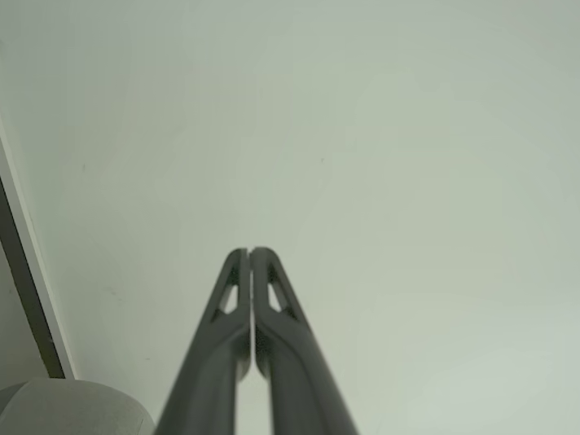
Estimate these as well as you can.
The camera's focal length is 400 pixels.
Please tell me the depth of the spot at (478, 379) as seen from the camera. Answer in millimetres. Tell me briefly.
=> Somewhere near 968 millimetres.
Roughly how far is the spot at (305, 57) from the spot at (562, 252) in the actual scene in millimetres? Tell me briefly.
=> Best guess: 622 millimetres.
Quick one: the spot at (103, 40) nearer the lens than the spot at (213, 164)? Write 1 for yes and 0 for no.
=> 1
